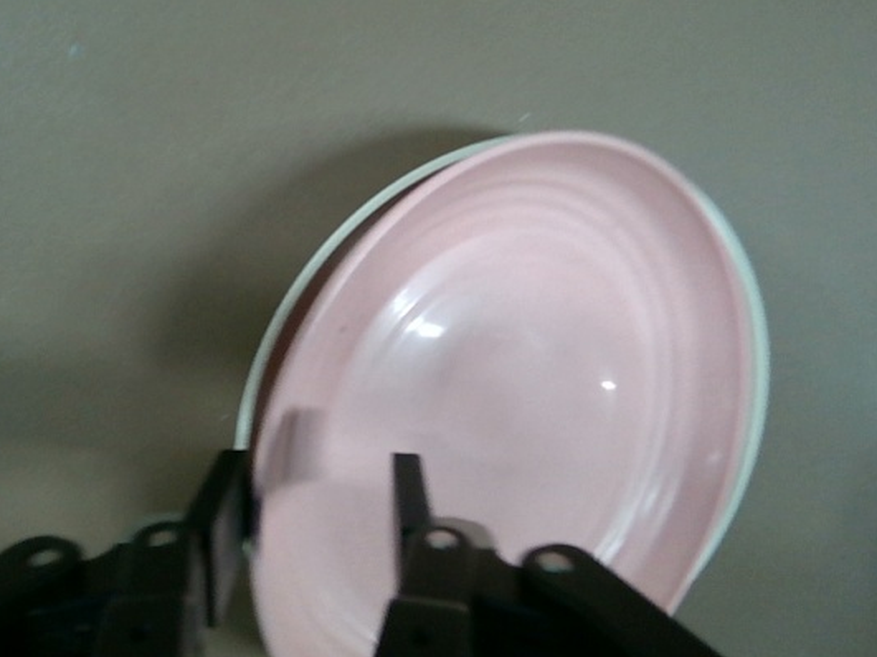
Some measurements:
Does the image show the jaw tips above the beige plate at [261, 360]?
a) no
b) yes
a)

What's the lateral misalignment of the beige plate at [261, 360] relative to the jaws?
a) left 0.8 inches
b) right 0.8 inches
a)

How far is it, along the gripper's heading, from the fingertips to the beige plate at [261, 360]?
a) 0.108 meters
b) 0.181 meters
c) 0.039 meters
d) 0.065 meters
c)

